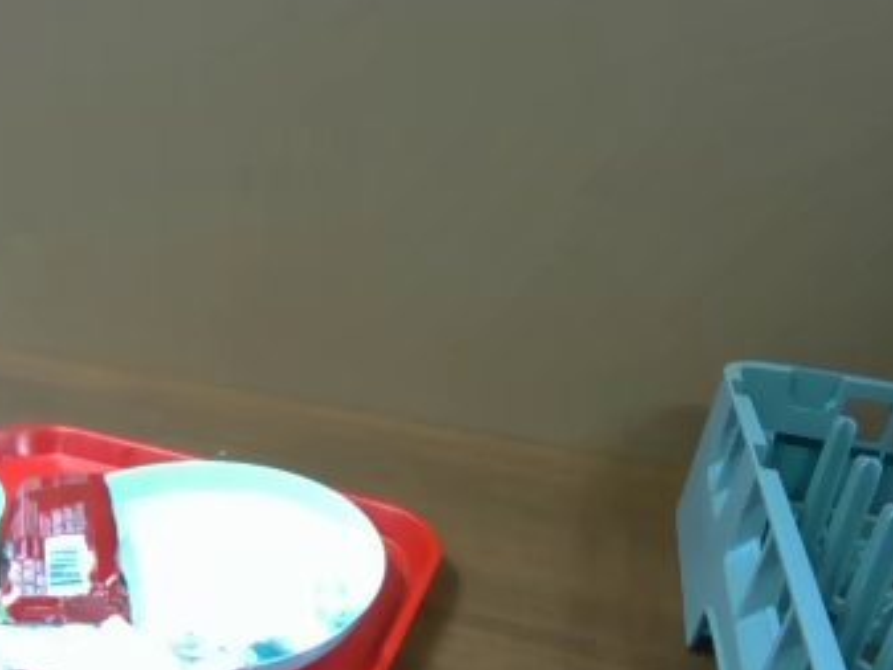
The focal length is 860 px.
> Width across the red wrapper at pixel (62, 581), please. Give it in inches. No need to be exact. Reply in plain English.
The width across the red wrapper at pixel (62, 581) works out to 2 inches.
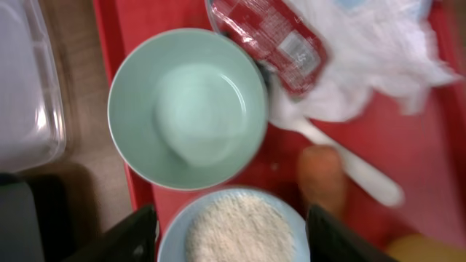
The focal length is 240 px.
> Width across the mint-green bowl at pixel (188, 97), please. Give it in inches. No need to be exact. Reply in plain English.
The width across the mint-green bowl at pixel (188, 97) works out to 5 inches.
